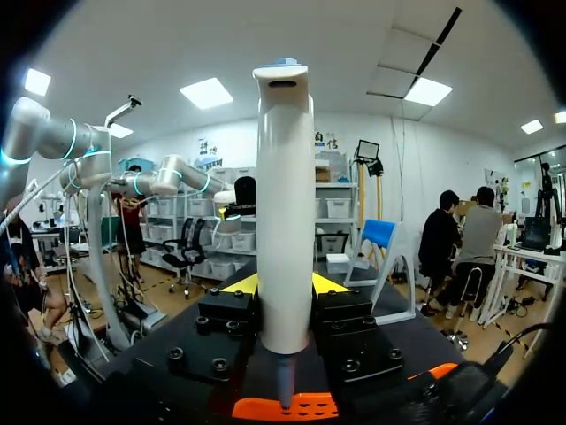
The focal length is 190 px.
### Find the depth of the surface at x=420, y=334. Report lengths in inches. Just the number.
11

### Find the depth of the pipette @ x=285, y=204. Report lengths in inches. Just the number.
3

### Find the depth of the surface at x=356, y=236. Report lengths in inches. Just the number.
89

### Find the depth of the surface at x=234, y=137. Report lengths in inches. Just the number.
115

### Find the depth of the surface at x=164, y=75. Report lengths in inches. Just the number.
58

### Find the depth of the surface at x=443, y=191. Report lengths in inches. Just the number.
93

